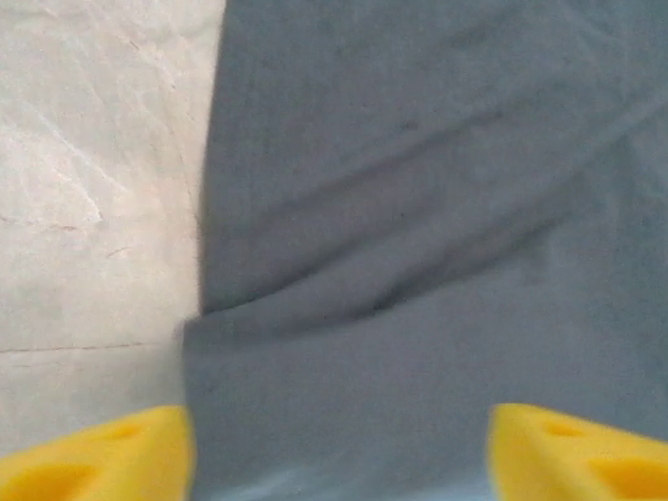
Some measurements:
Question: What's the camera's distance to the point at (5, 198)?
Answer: Approximately 19.5 centimetres.

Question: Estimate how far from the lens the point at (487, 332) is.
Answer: It's roughly 28.8 centimetres from the lens.

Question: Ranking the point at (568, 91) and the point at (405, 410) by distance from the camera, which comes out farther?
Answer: The point at (568, 91) sits farther back.

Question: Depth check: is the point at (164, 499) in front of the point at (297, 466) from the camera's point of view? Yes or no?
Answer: Yes.

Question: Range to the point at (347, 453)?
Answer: It's 23.1 centimetres away.

